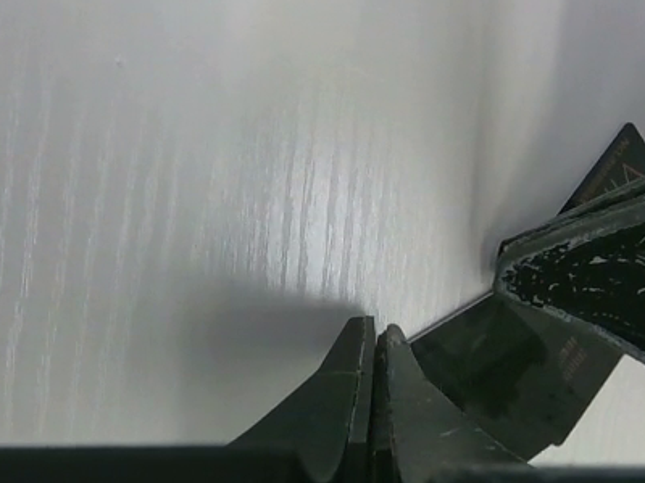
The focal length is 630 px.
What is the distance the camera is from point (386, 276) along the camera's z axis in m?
0.15

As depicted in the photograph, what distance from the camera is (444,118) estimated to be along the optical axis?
0.15 metres

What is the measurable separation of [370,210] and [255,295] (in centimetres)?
3.3

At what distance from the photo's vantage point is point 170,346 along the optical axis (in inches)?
5.28

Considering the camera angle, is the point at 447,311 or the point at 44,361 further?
the point at 447,311

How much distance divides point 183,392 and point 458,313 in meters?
0.07

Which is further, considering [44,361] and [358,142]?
[358,142]

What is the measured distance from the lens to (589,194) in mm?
175

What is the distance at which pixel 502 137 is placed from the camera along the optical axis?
0.528 feet

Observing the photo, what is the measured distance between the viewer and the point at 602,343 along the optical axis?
0.18m

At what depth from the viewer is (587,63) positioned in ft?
0.56

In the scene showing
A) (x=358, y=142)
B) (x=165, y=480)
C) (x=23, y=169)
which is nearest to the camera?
(x=165, y=480)

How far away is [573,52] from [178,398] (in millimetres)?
134

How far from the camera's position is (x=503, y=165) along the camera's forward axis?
16.2 centimetres

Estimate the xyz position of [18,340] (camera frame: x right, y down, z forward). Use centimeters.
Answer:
(-5.8, 1.9, 12.3)

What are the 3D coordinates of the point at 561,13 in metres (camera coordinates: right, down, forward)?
(0.064, -0.061, 0.164)

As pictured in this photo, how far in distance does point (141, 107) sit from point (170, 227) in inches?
0.96

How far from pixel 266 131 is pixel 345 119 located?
19 millimetres

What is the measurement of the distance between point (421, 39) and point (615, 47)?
64 mm

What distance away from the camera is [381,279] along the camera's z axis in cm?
15.2

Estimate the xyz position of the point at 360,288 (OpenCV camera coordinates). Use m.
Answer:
(0.009, 0.011, 0.150)

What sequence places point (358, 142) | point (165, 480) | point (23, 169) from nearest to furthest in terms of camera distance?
point (165, 480)
point (23, 169)
point (358, 142)

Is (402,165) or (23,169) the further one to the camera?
(402,165)
